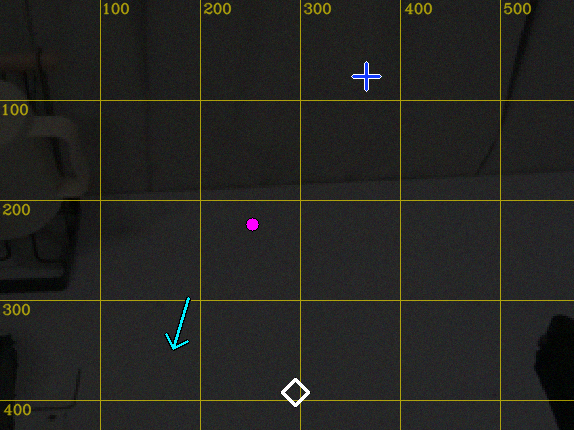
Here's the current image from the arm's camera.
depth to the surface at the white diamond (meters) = 0.431
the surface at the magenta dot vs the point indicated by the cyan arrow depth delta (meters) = 0.135
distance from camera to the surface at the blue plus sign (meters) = 0.579
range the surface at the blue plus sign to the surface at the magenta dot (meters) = 0.167
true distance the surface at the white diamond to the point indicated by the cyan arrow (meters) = 0.092
